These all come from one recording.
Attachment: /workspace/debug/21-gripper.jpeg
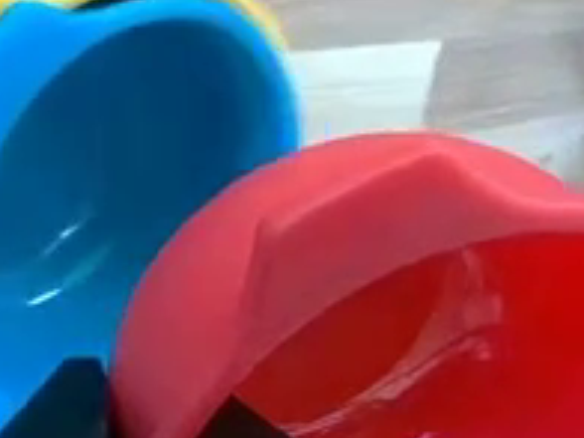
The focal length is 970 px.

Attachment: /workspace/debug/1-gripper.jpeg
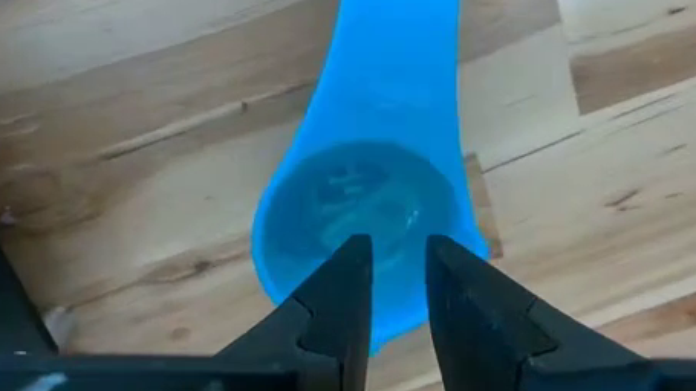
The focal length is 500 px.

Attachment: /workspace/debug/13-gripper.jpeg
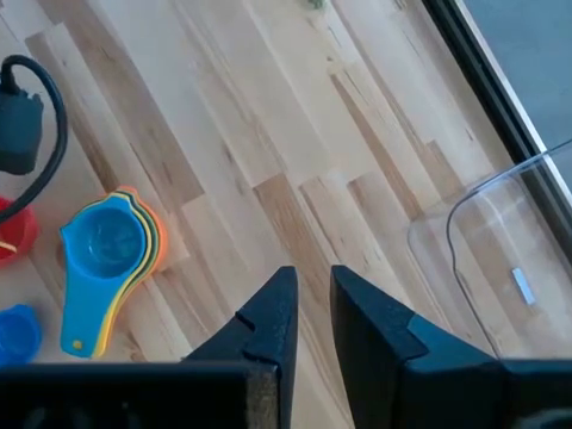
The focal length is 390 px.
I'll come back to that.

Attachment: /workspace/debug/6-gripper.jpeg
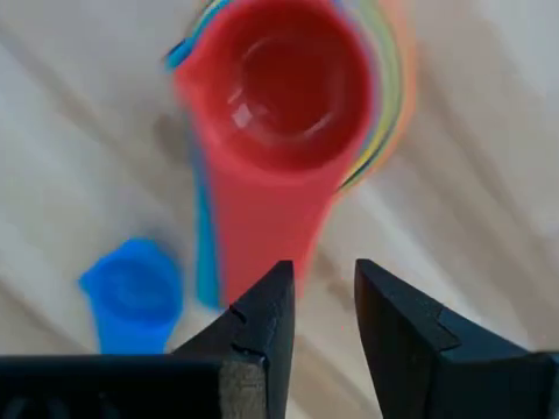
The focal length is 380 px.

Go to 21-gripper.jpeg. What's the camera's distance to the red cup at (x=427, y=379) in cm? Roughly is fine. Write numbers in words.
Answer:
Thirteen centimetres
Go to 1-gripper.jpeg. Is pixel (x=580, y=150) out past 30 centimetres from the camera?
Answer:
No
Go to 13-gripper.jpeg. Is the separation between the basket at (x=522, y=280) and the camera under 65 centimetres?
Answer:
Yes
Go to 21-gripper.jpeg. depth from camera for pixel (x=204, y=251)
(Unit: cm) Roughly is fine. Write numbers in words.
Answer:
Nine centimetres
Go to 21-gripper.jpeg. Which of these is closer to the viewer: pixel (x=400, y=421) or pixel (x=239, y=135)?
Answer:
Pixel (x=400, y=421)
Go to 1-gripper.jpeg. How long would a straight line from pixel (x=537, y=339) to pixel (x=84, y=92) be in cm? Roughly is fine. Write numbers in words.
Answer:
Sixteen centimetres
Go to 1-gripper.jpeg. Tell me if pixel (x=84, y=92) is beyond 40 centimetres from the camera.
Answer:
No
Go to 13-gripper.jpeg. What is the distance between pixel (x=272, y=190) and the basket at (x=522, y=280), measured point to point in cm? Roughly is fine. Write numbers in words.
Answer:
Thirty centimetres
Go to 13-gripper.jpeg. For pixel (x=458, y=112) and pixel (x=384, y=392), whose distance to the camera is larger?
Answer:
Pixel (x=458, y=112)
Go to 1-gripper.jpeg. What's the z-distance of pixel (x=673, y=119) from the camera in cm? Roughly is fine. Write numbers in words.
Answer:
Eighteen centimetres
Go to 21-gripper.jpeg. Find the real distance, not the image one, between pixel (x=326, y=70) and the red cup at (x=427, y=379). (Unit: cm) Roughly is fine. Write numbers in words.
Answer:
Fifteen centimetres
